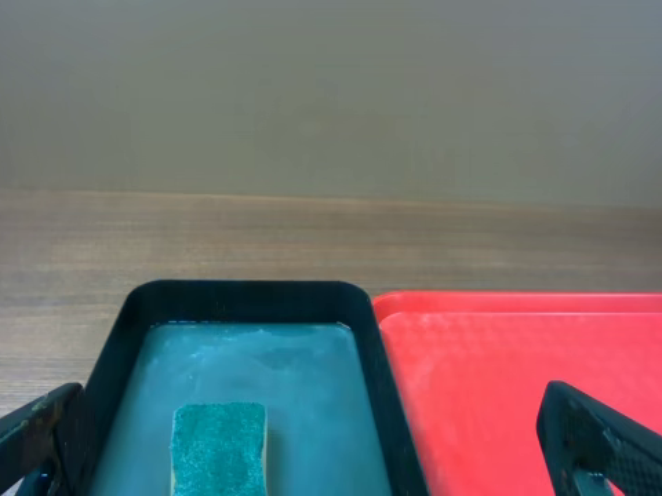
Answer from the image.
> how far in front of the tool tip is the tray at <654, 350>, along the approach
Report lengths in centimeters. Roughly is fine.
23 cm
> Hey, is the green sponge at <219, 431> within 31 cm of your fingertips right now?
yep
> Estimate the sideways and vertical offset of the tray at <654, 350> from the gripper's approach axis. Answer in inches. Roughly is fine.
11 in right, 7 in down
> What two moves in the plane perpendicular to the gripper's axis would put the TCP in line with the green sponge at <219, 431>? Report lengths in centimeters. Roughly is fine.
5 cm left, 13 cm down
